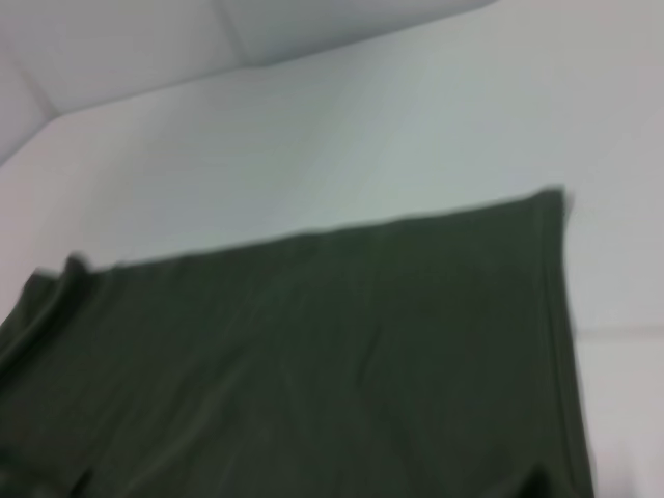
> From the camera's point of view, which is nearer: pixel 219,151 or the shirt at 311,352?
the shirt at 311,352
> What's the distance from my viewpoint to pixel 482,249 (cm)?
approximately 42.8 cm
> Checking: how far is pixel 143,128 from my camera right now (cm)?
approximately 86.1 cm
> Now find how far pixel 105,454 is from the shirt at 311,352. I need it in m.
approximately 0.145 m
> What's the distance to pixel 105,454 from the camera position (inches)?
approximately 15.8 in
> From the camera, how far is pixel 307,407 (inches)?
approximately 14.7 in
